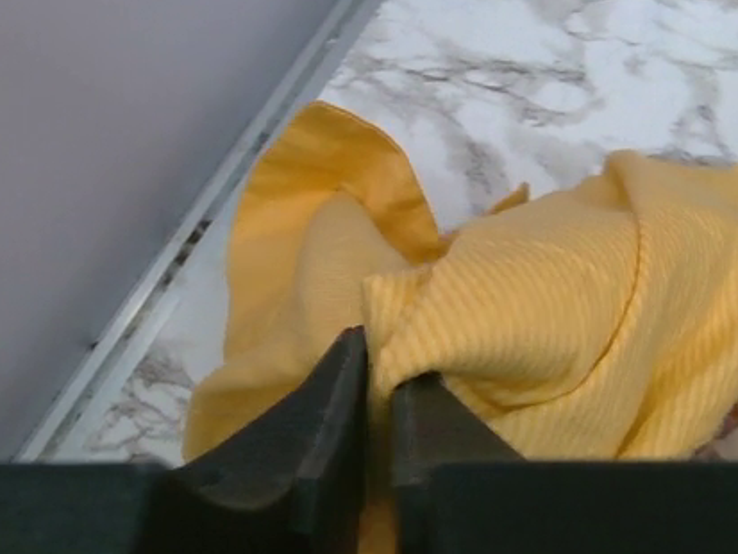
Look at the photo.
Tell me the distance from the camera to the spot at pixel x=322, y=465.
About 82 mm
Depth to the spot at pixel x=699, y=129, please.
About 457 mm
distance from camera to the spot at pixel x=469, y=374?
About 125 mm
